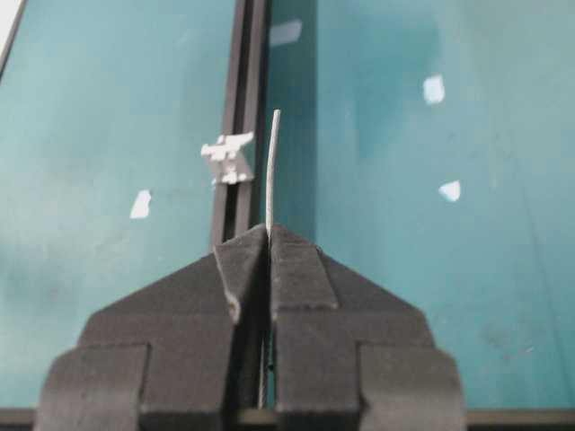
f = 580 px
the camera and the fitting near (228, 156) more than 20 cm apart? yep
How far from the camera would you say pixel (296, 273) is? Close to 10.6 cm.
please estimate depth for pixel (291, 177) Approximately 34.2 cm.
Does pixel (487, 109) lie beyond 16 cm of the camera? yep
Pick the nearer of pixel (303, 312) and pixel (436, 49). Going with pixel (303, 312).
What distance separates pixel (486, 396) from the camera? Its depth is about 26.1 cm.
